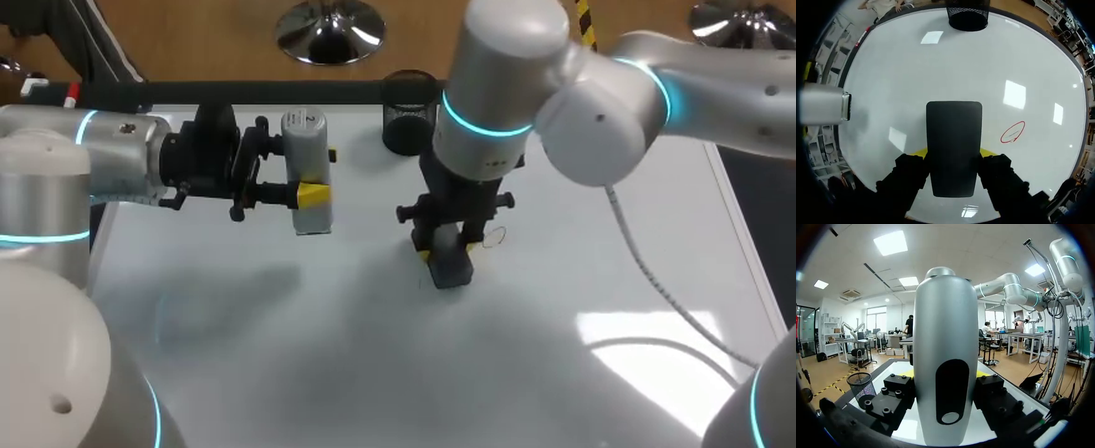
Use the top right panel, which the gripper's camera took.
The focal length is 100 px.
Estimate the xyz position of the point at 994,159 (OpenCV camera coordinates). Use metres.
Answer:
(0.038, 0.041, 0.073)

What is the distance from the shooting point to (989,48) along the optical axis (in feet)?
0.425

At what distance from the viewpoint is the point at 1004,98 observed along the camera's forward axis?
0.123 m

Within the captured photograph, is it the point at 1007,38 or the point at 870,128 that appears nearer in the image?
the point at 1007,38

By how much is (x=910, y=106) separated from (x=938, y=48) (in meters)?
0.108

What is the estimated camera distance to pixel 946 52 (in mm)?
139

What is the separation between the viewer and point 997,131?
12.2 centimetres

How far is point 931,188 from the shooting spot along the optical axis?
0.426 feet

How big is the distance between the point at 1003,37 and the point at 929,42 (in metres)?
0.140

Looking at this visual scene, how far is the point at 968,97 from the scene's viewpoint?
130mm

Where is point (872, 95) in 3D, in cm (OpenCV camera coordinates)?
(-16.8, -3.7, 15.8)

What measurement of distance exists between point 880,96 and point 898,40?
0.454ft

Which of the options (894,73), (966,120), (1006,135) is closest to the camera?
(966,120)

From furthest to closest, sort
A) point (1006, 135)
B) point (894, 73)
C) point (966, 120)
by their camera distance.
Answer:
point (894, 73) → point (1006, 135) → point (966, 120)

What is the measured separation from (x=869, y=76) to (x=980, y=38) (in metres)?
0.252

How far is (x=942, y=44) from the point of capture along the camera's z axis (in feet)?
0.464

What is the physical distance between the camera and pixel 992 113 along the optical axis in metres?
0.124

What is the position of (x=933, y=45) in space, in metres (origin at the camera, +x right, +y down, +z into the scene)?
(-0.031, -0.119, 0.144)

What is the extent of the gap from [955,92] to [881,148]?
0.571 feet

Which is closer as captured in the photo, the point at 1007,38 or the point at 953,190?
the point at 953,190

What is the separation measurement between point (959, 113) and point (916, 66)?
120mm

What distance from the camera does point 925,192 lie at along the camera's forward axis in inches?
5.15

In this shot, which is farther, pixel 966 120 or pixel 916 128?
pixel 916 128
